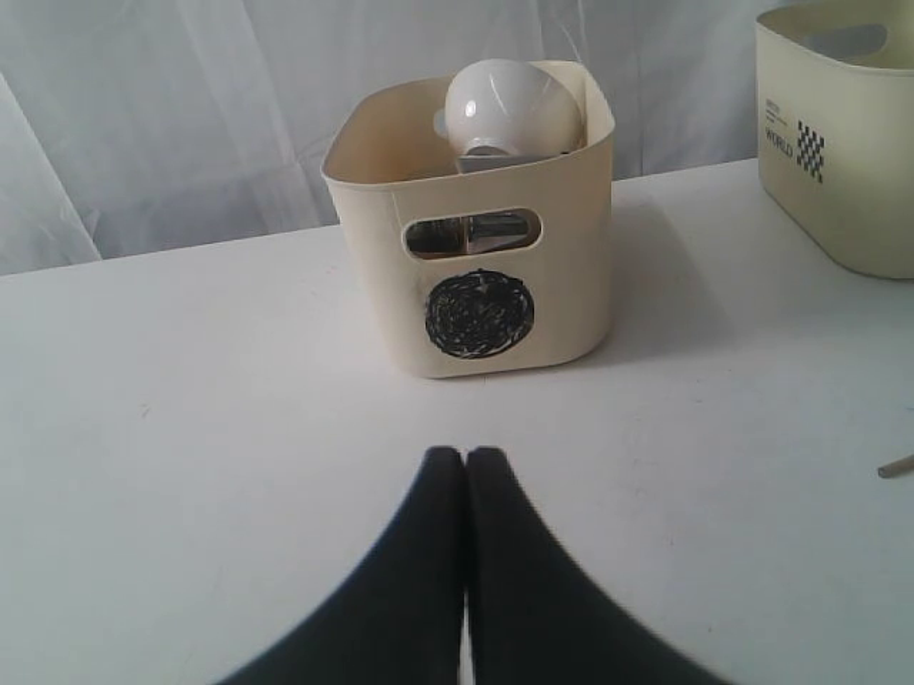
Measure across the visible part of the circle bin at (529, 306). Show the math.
True size ≈ 15.5 cm
Edges: (348, 244), (609, 203)
Apparent size = sqrt((609 - 348)^2 + (244 - 203)^2) = 264 px
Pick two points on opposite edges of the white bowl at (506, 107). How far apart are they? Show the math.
True size ≈ 10.0 cm
Edges: (446, 107), (577, 107)
Apparent size = 577 - 446 = 131 px
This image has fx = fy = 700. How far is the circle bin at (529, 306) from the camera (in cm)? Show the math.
Depth = focal length * true size / apparent size = 700 * 15.5 / 264 = 41.1 cm
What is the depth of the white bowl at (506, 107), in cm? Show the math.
Depth = focal length * true size / apparent size = 700 * 10.0 / 131 = 53.4 cm
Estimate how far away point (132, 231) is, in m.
0.817
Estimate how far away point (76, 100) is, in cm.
74.5
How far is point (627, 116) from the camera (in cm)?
74.1
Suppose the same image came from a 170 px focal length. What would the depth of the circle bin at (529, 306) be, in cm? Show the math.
Depth = focal length * true size / apparent size = 170 * 15.5 / 264 = 10.0 cm
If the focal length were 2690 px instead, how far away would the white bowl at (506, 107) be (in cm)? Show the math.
Depth = focal length * true size / apparent size = 2690 * 10.0 / 131 = 205.3 cm
